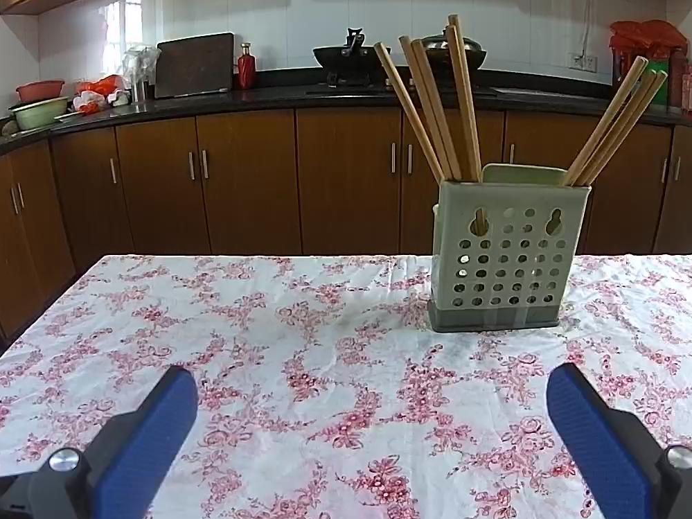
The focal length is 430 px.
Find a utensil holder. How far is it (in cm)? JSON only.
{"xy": [508, 230], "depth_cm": 34.5}
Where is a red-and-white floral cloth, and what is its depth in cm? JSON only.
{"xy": [370, 508], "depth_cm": 21.5}
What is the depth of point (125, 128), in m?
1.416
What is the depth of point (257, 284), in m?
0.464
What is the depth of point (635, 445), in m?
0.070
